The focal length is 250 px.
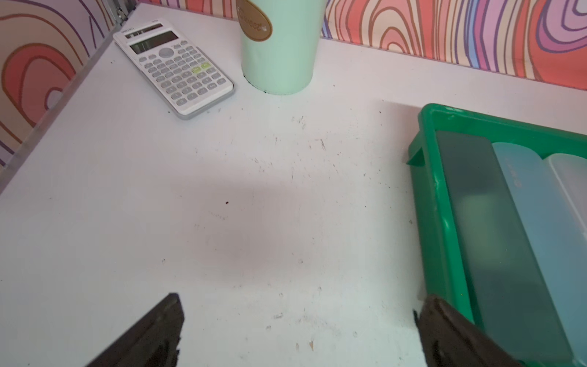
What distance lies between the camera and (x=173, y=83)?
30.7 centimetres

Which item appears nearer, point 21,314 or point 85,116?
point 21,314

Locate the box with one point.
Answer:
(430, 196)

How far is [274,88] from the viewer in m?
0.33

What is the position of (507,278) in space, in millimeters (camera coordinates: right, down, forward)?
(191, 78, 218)

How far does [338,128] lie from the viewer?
32.4cm

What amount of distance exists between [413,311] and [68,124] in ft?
1.34

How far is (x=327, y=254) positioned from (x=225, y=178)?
0.13 m

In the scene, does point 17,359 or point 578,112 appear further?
point 578,112

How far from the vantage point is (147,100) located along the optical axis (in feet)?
1.01

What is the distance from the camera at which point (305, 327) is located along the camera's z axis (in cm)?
22.2

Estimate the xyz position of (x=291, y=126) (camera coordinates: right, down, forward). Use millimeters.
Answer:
(-2, -70, 317)

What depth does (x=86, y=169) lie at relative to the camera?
262 millimetres

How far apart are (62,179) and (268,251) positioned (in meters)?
0.22

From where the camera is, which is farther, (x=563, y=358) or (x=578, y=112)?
(x=578, y=112)

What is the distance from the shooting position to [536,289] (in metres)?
0.22

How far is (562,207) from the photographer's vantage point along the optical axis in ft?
0.87

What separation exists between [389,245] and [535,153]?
8.67 inches
